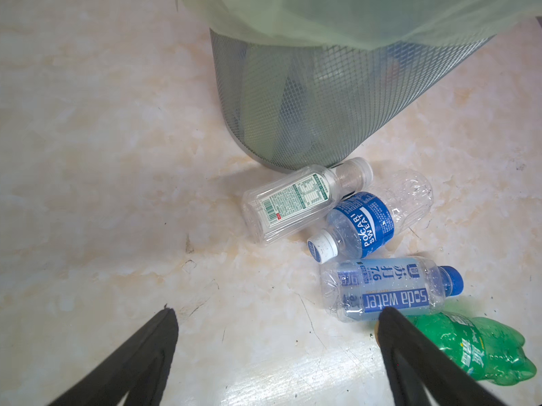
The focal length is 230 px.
Tell me which is closer to the gripper's fingertips, the blue-capped bottle @ [377, 213] or the white-labelled bottle @ [282, 206].
the white-labelled bottle

Against the white-labelled bottle @ [282, 206], is the blue-labelled bottle @ [411, 285] positioned right or left in this shot?
right

To land on the white-labelled bottle @ [282, 206], should the blue-labelled bottle @ [411, 285] move up or down on screen?
up

Along the gripper's pointing axis, does a displacement of 8 cm bring the fingertips beyond the plane level with the blue-labelled bottle @ [411, 285]?
nope

